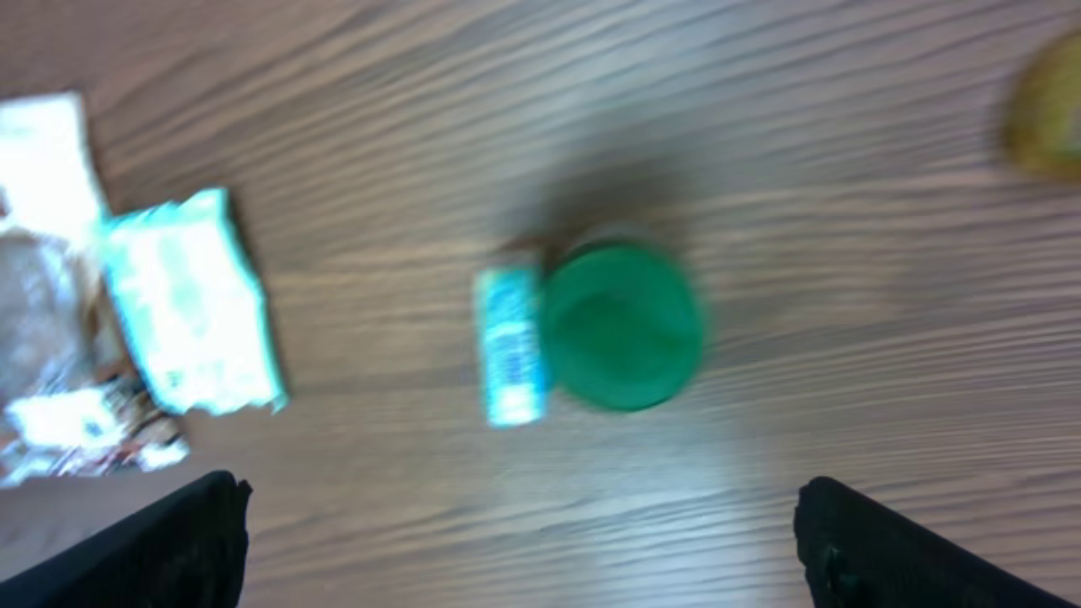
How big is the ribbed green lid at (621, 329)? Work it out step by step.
Real span ~ 6.3 cm
Opposite edges: (589, 251), (653, 404)
Span in pixels = sqrt((653 - 589)**2 + (404 - 251)**2) = 166 px
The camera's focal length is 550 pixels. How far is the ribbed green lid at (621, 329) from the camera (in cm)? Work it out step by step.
Distance = focal length * real span / span in pixels = 550 * 6.3 / 166 = 20.9 cm
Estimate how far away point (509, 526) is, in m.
0.335
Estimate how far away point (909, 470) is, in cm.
28.6
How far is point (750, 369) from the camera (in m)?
0.286
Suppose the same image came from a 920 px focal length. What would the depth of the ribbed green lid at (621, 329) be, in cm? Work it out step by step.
Distance = focal length * real span / span in pixels = 920 * 6.3 / 166 = 34.9 cm
